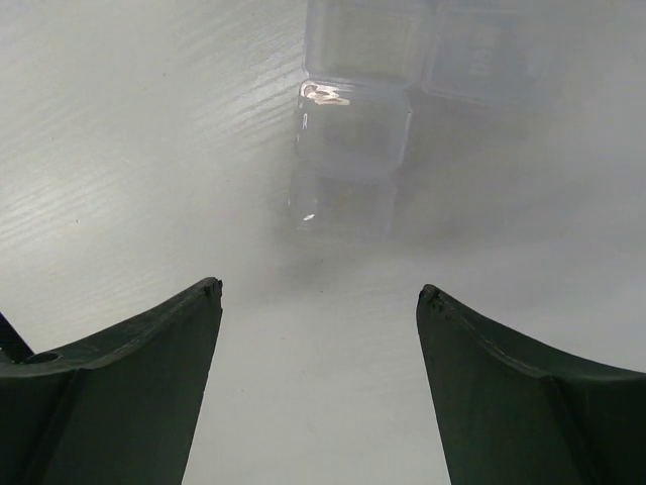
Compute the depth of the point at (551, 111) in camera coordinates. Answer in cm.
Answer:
14.8
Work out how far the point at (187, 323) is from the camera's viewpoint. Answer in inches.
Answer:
4.5
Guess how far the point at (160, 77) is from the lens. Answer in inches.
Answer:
6.3
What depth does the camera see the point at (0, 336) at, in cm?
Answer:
23.8
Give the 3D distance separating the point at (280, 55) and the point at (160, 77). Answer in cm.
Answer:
5.1
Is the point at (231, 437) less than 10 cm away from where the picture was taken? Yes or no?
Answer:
No.
